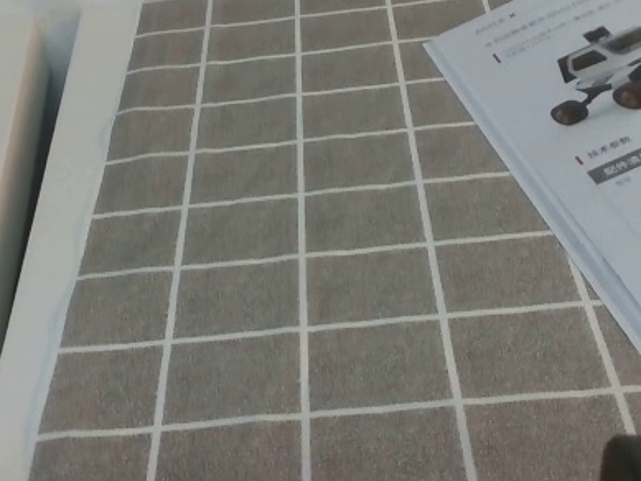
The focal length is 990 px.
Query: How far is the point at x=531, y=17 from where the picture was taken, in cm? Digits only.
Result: 52.3
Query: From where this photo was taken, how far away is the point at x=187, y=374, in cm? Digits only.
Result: 36.0
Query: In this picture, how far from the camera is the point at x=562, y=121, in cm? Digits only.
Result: 44.5
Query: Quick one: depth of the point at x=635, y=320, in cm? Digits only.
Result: 34.8
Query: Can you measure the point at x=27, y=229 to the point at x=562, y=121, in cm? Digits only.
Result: 25.3
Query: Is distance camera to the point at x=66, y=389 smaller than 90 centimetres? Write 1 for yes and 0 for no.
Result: 1
